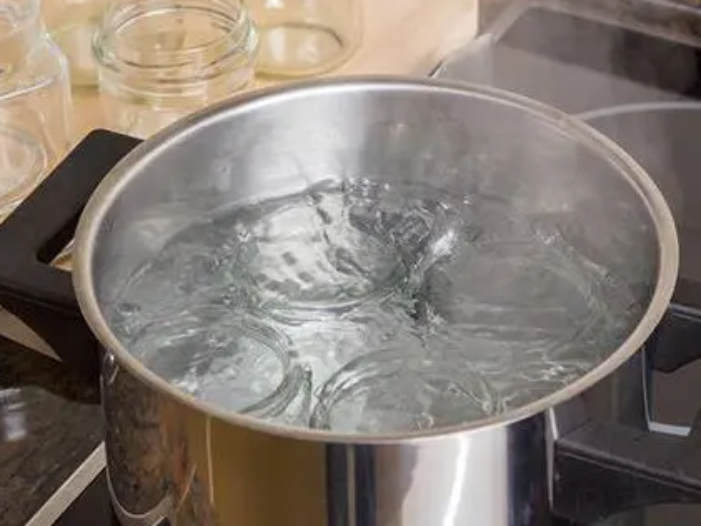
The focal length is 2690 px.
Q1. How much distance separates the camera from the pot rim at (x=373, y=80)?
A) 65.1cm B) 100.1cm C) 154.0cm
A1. B

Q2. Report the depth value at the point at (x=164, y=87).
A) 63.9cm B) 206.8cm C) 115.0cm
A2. C

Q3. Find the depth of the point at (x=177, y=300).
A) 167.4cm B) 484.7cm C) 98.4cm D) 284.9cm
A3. C

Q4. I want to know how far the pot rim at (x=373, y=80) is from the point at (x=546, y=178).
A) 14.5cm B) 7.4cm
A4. B

